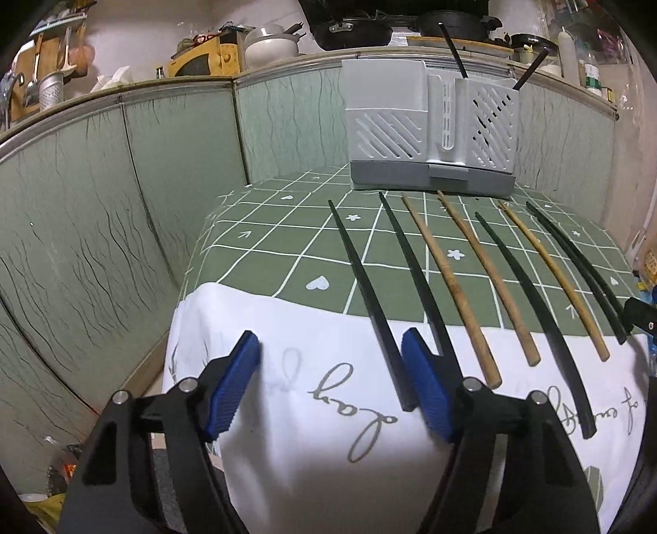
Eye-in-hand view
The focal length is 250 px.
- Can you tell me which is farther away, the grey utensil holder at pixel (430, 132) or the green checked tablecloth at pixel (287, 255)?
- Farther: the grey utensil holder
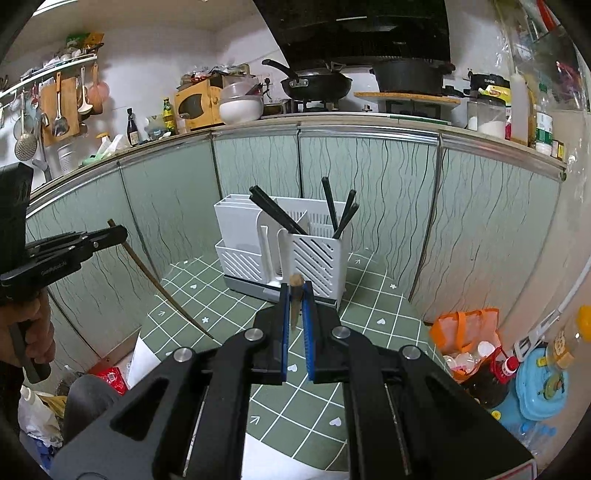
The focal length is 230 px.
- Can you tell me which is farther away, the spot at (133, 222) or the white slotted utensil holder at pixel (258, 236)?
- Farther: the spot at (133, 222)
